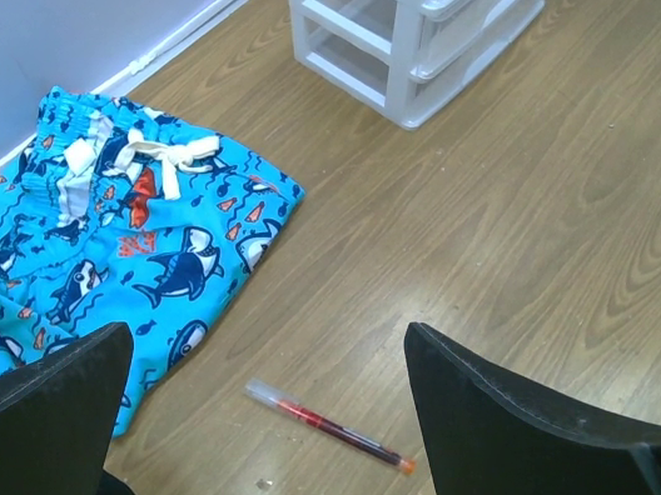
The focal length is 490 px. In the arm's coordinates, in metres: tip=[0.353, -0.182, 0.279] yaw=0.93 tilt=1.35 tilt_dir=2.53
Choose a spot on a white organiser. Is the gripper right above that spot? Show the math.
White organiser: at (402, 48)
Going straight down, the gripper lands at: (315, 447)
Offset right in the picture ≈ 0.088 m
Offset up in the picture ≈ 0.309 m
Picture right, in the arm's axes = (cos(yaw), sin(yaw)) = (cos(0.93), sin(0.93)) = (0.598, 0.802)
Picture up, in the arm's axes = (-sin(yaw), cos(yaw)) = (-0.802, 0.598)
Move = offset right * picture right + offset up * picture up = 0.088 * (0.598, 0.802) + 0.309 * (-0.802, 0.598) = (-0.195, 0.255) m
Target = tip + move = (0.353, -0.182) + (-0.195, 0.255) = (0.158, 0.073) m
Distance to move = sqrt((-0.195)^2 + 0.255^2) = 0.321 m
Lined up (within 0.02 m)? 0.321 >= 0.02, so no
